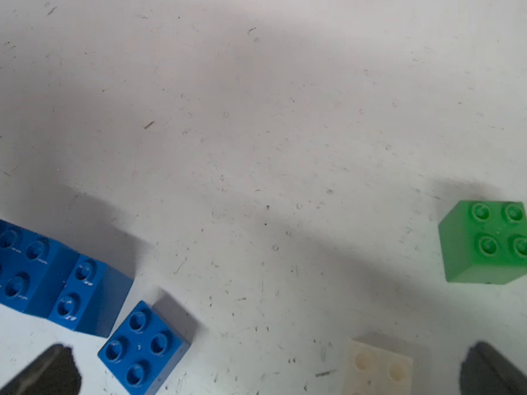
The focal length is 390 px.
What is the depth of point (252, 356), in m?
0.212
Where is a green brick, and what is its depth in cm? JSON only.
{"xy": [483, 229], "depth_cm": 19.7}
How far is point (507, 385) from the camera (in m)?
0.079
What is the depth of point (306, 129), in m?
0.277
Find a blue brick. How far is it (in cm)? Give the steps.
Location: (141, 353)
Endpoints: (116, 331), (168, 375)
Size in pixels = √((168 − 116)² + (375 − 331)²) = 68 px
Real size ≈ 3.5 cm
Distance = focal length × real size ÷ size in pixels = 390 × 3.5 ÷ 68 = 20.1 cm
